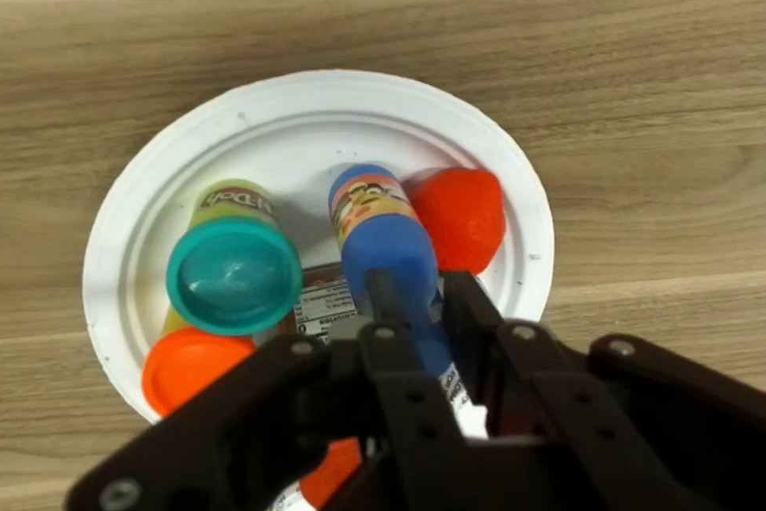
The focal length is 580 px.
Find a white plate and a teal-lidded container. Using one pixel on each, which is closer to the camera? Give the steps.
White plate: pixel (304, 123), depth ~ 24.4 cm
Teal-lidded container: pixel (234, 272), depth ~ 21.7 cm
Depths: 21.7 < 24.4
Closer to the camera: teal-lidded container
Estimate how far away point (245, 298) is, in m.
0.22
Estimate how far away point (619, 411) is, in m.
0.09
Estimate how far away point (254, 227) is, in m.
0.21
